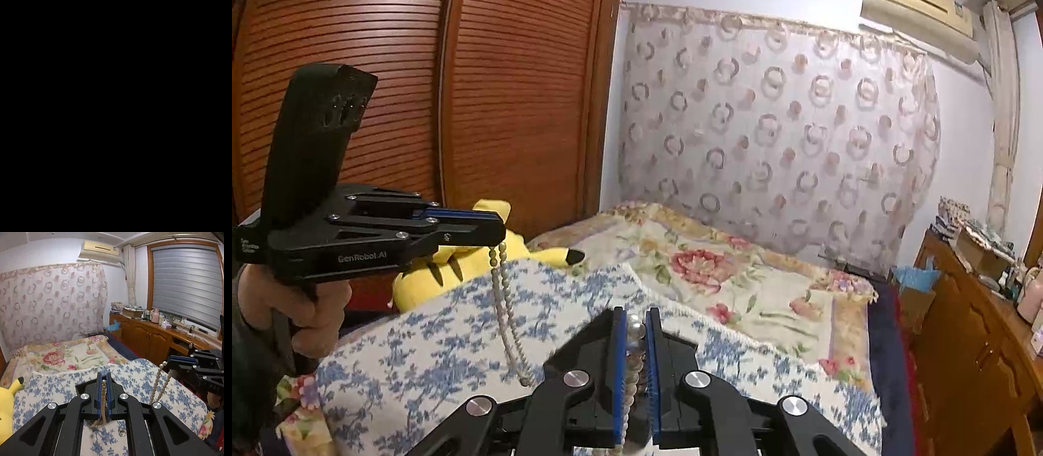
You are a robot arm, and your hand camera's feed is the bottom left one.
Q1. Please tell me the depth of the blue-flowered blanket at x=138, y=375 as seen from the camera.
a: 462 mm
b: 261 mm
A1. a

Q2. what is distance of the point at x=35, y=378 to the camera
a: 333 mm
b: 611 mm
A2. b

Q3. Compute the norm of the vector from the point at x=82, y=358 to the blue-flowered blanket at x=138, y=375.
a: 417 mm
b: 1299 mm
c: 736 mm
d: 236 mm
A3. c

